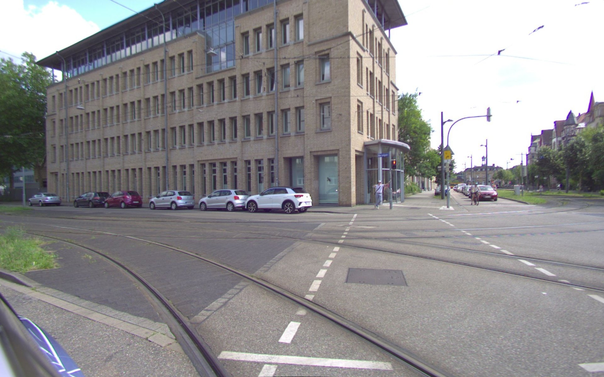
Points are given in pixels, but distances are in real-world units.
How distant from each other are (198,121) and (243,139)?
16.6ft

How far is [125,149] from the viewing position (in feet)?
111

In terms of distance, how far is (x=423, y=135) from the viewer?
3202 centimetres

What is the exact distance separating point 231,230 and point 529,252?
8.48 metres

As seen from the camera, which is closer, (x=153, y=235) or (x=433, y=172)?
(x=153, y=235)

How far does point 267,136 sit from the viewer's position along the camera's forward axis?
24244 mm

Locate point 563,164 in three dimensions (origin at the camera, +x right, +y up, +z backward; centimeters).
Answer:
(4564, 389, -5373)

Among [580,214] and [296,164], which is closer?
[580,214]

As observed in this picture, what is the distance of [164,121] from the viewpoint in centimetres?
3011

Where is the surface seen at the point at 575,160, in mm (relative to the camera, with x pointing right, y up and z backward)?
(38850, 3650, -43872)

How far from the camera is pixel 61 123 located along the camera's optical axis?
40.5m

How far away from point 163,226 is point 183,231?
2.22 m

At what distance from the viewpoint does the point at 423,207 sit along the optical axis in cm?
2073

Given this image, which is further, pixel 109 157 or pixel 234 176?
pixel 109 157

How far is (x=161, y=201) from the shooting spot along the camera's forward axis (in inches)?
913

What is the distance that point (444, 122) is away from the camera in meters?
32.3

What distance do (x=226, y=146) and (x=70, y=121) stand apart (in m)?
26.4

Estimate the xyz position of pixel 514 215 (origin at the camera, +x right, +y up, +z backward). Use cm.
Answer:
(1053, -132, -1523)

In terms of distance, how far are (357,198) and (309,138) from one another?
568cm

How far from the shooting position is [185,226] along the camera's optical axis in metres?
12.6

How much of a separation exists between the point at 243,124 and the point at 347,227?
1685 centimetres

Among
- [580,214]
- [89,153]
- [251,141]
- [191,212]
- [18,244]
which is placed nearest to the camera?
[18,244]

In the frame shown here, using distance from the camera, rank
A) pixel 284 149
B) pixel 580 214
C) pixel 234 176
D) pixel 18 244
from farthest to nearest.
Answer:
pixel 234 176
pixel 284 149
pixel 580 214
pixel 18 244
